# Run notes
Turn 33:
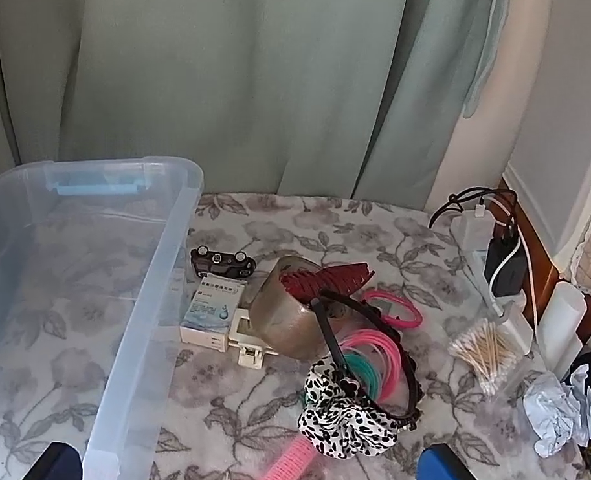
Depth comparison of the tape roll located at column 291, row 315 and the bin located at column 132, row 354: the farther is the tape roll.
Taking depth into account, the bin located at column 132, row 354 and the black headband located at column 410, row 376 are 0.28 meters apart.
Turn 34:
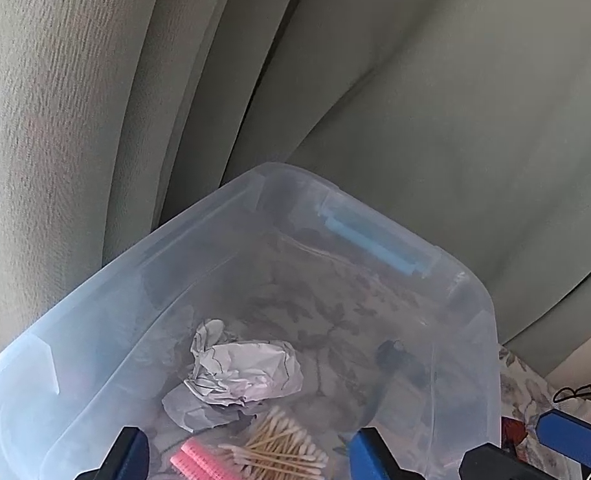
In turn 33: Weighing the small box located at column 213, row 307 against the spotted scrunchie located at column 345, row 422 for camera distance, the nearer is the spotted scrunchie.
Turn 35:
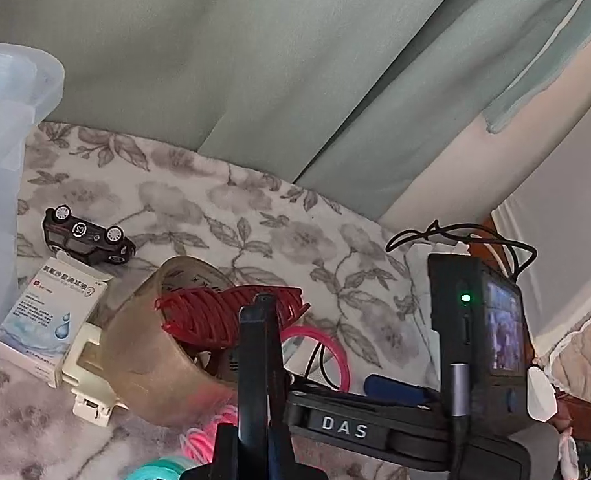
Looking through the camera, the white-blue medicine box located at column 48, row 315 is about 0.20 meters away.
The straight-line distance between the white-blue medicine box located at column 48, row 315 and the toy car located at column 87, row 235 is 0.07 meters.
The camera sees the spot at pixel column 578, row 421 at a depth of 0.57 meters.
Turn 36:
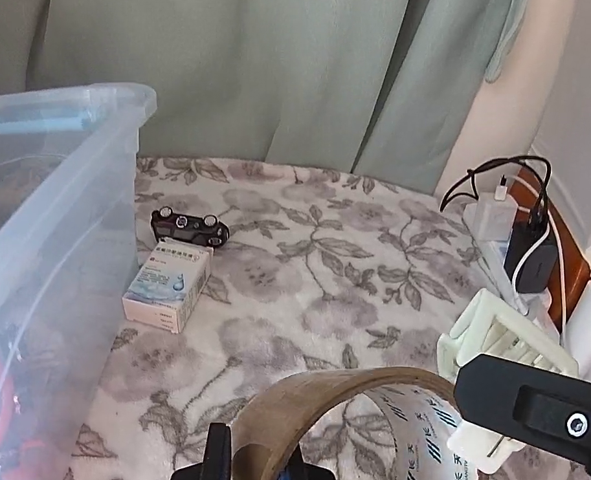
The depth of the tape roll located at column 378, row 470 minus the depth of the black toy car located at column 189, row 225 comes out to -0.12 meters.
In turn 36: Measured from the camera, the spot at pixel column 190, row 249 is 0.32 meters away.
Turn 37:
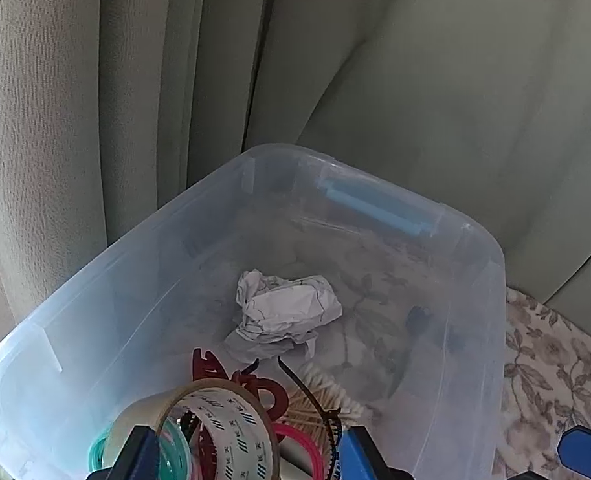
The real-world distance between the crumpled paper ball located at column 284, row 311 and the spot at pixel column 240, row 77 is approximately 0.27 meters.
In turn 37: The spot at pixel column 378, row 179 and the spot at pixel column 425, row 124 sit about 0.16 meters from each other.
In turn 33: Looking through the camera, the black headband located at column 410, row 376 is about 0.36 meters away.
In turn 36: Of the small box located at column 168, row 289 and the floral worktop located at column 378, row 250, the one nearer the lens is the small box.
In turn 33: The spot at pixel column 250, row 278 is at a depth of 0.45 meters.
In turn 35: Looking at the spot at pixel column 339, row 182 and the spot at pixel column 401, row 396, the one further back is the spot at pixel column 339, row 182.
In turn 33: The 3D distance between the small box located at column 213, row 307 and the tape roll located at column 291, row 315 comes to 0.09 meters.
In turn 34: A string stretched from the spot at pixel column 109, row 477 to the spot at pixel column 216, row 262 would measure 0.20 meters.
